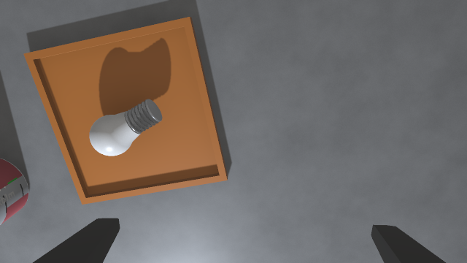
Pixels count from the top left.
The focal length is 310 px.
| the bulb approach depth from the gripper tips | 17.5 cm |
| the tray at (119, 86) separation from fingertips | 24.8 cm |
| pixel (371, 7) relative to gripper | 11.6 cm right, 8.5 cm up and 21.7 cm forward |
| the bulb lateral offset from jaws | 11.6 cm left |
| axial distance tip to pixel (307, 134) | 21.2 cm |
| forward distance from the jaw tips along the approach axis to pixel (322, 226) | 20.6 cm |
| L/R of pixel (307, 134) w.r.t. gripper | Right |
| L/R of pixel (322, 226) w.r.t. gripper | Right |
